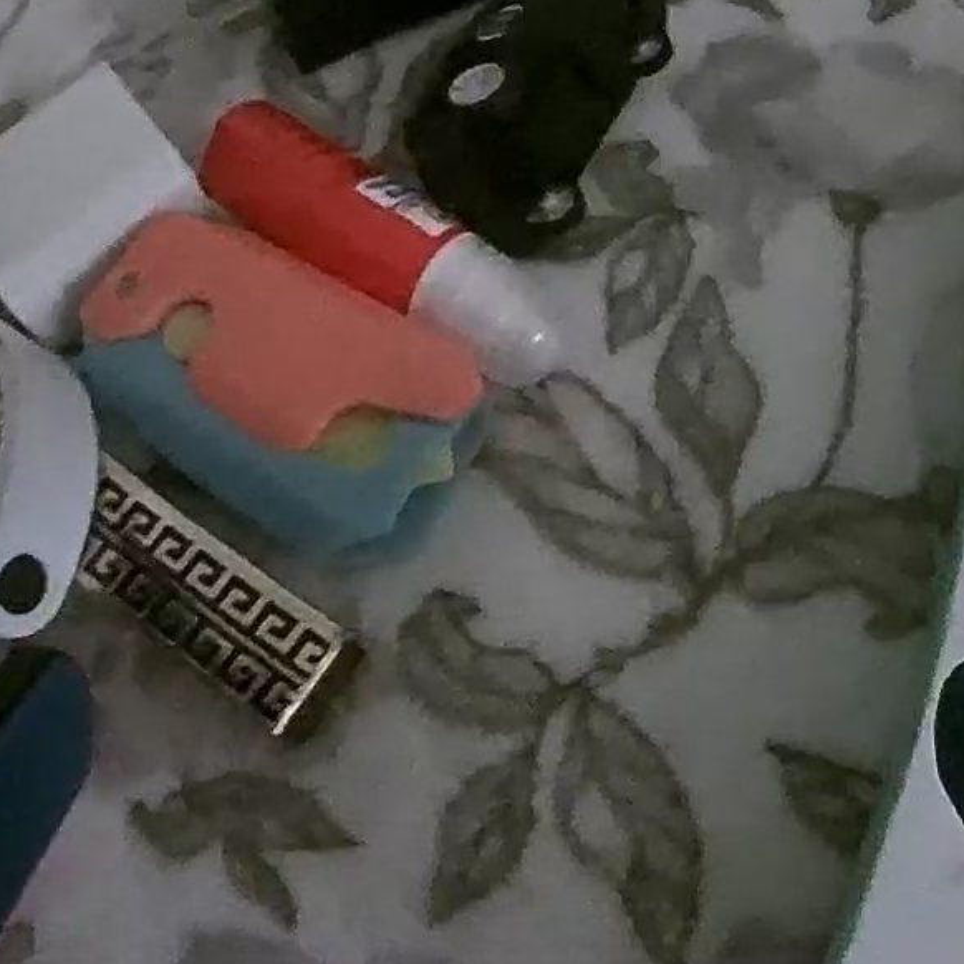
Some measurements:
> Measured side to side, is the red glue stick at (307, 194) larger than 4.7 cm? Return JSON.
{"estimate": false}
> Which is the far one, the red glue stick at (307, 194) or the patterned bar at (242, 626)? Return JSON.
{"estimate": "red glue stick"}
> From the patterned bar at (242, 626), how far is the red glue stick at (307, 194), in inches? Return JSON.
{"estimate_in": 2.9}
